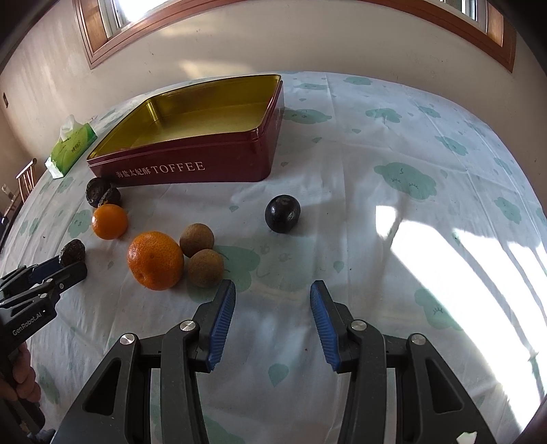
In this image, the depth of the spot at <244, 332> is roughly 11.6 centimeters.
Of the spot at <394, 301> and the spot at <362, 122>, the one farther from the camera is the spot at <362, 122>.
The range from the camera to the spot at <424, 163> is 18.3 centimeters.
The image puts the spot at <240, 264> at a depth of 14.2 centimeters.
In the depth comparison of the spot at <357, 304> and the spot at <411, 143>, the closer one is the spot at <357, 304>.
